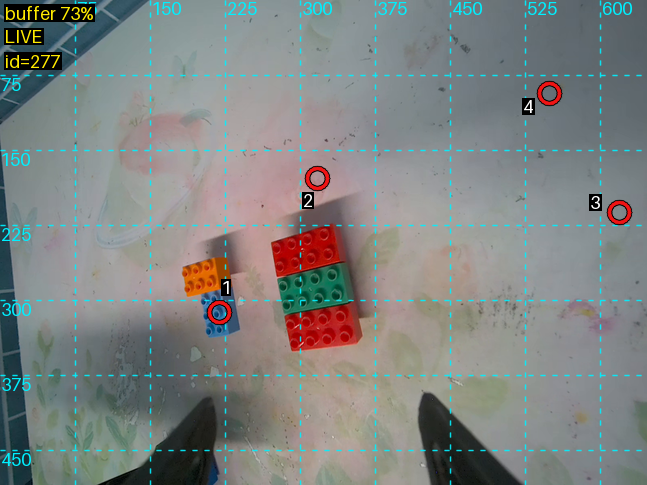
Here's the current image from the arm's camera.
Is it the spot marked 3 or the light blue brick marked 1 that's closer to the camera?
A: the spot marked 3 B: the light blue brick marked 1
A: the spot marked 3

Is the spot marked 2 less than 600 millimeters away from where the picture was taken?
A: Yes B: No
A: Yes

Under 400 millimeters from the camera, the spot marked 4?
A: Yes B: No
A: Yes

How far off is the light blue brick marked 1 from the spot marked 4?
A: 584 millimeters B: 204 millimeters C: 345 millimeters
C: 345 millimeters

